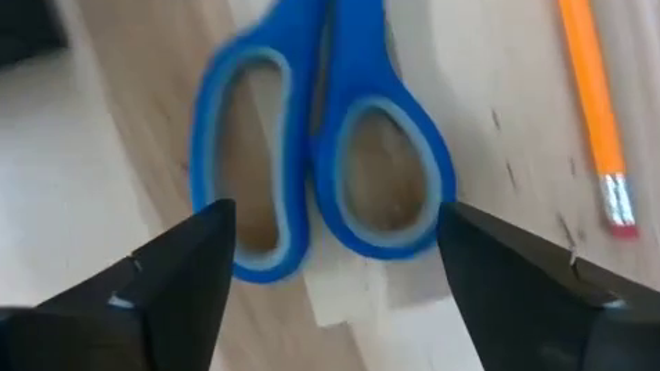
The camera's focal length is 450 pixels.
<question>Which half of the picture (right or left) would you mask so that the loose pencil at (x=580, y=50) stays visible? Answer in JSON.</question>
<answer>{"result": "left"}</answer>
<question>Relative to the loose pencil at (x=580, y=50), is steering to the left a move away from or toward it? Answer in JSON.</question>
<answer>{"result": "away from"}</answer>
<question>If y increases upward from the bottom of the image, is the y of the loose pencil at (x=580, y=50) minus the y of the scissors at (x=317, y=141) negative or positive? Answer in JSON.</question>
<answer>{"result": "positive"}</answer>
<question>Scanning the photo from top to bottom, do you reach the scissors at (x=317, y=141) before the loose pencil at (x=580, y=50)? Answer in JSON.</question>
<answer>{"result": "no"}</answer>
